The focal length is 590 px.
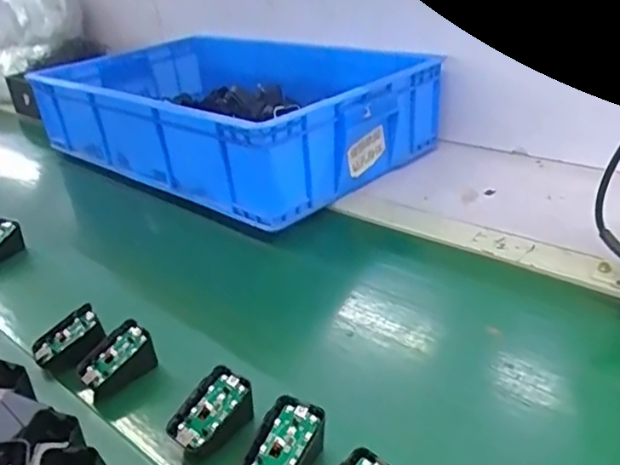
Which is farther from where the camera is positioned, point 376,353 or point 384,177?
point 384,177

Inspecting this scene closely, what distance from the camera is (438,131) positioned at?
0.968 meters

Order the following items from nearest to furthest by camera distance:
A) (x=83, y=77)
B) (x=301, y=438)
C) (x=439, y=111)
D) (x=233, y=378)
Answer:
(x=301, y=438) → (x=233, y=378) → (x=439, y=111) → (x=83, y=77)

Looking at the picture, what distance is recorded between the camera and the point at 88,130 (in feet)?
3.342

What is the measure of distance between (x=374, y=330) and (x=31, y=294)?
0.553 metres

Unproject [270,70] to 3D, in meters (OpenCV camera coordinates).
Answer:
(-0.077, -0.316, 1.157)

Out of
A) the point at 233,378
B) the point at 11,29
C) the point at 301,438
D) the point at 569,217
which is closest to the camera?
the point at 301,438

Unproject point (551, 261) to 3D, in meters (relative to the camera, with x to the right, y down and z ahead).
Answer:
(0.258, 0.031, 0.634)

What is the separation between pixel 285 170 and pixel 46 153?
1.151 metres

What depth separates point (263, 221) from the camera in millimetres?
757

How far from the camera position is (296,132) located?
0.730m

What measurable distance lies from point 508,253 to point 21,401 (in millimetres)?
505

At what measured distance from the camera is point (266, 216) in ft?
2.466

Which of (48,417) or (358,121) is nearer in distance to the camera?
(48,417)

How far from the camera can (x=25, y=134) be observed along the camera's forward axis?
1530 millimetres

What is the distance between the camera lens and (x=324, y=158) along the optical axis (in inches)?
30.36

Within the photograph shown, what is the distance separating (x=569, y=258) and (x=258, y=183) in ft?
1.218

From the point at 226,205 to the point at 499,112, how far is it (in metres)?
0.493

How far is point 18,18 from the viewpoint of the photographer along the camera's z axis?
1526 millimetres

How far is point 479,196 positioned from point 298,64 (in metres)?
0.462

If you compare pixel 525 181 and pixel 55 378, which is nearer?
pixel 55 378

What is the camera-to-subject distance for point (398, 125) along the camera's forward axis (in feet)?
2.878

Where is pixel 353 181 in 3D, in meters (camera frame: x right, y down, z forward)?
(0.062, -0.073, 0.851)
